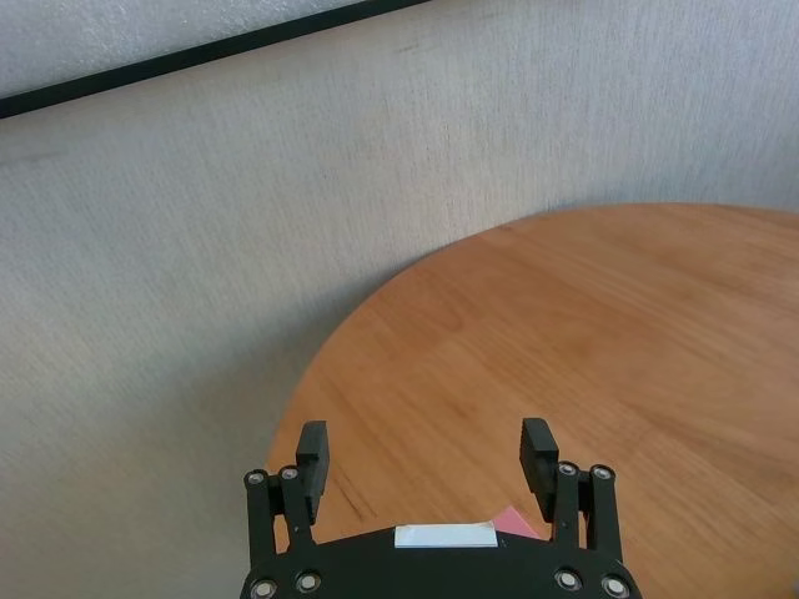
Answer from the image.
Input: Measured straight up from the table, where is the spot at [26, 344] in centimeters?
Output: 5.6
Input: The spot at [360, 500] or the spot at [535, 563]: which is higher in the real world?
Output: spot at [535, 563]
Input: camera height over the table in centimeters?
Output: 30.3
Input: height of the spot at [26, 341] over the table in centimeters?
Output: 5.9
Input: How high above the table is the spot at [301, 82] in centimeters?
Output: 20.1
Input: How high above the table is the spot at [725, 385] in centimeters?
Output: 0.0
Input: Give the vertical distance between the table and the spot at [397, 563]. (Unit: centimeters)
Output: 19.9
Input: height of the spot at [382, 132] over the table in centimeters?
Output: 14.1
